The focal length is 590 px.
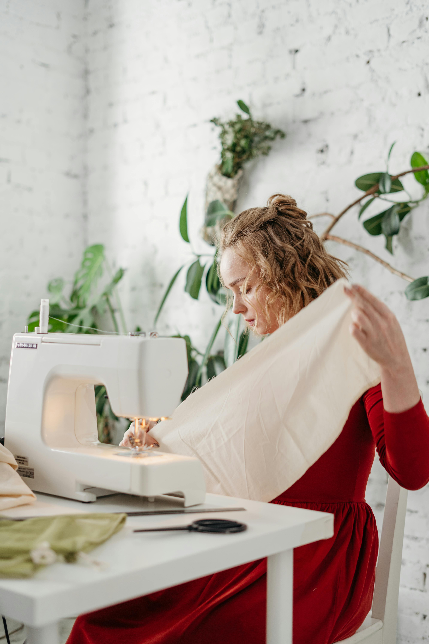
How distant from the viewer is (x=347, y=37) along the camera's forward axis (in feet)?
7.43

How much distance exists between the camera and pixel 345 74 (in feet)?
7.45

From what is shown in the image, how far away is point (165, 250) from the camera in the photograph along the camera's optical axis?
9.62ft

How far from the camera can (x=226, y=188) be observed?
98.2 inches

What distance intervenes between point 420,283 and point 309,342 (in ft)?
3.09

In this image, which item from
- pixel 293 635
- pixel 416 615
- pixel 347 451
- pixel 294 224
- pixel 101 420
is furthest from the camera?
pixel 101 420

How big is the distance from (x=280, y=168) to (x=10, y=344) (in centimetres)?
155

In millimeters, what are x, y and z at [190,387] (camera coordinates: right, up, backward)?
(-103, -280, -2537)

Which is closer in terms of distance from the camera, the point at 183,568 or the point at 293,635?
the point at 183,568

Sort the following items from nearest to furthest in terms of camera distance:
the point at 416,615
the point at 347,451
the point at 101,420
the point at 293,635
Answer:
the point at 293,635 < the point at 347,451 < the point at 416,615 < the point at 101,420

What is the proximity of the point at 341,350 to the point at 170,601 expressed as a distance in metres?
0.58

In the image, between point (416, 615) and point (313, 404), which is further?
point (416, 615)

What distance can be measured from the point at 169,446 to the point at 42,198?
216cm

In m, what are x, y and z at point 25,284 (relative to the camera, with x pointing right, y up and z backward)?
(-0.96, 0.19, -3.01)

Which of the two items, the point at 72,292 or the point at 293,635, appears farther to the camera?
the point at 72,292

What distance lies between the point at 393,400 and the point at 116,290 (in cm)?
228

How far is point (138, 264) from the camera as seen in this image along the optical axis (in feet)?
9.98

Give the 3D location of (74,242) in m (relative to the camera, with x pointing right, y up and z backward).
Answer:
(-0.77, 0.44, -3.26)

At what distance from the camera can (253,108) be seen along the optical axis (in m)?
2.56

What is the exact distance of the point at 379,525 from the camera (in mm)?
2195

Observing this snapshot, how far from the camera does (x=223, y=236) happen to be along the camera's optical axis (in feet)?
5.22

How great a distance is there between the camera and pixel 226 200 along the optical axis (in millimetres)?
2504

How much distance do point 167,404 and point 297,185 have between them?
161cm
